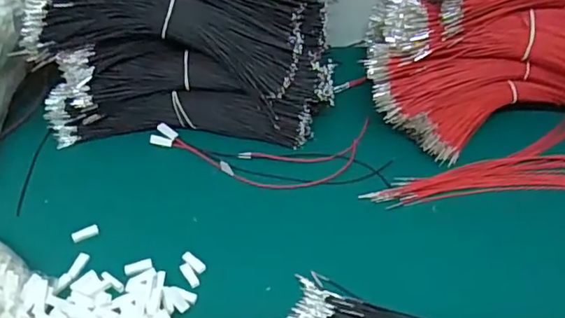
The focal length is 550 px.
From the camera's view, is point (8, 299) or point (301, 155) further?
point (301, 155)

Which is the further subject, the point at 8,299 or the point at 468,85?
the point at 468,85

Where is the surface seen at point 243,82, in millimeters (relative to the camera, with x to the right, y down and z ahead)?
(-34, -66, 478)

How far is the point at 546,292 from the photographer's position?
409mm

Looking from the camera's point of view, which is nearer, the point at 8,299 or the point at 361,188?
the point at 8,299

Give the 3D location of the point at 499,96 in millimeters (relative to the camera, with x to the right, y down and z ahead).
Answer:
(190, -55, 485)

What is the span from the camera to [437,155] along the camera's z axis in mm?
466

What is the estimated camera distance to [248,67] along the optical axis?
475mm

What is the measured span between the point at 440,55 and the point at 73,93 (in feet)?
1.040

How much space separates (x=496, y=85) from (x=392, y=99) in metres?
0.092

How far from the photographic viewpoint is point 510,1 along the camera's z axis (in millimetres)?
444

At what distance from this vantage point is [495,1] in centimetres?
44.3

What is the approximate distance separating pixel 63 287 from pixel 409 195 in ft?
0.882

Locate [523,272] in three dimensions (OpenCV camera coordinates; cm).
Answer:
(18.2, 8.6, 41.7)

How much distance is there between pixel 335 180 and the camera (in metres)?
0.466

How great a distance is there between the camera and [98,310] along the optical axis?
0.374 m

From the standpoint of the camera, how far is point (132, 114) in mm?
497

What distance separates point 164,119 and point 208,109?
0.135 ft

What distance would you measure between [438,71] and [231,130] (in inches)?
7.34

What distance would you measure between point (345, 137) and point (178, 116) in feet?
0.496

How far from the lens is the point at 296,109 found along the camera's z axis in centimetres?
47.6
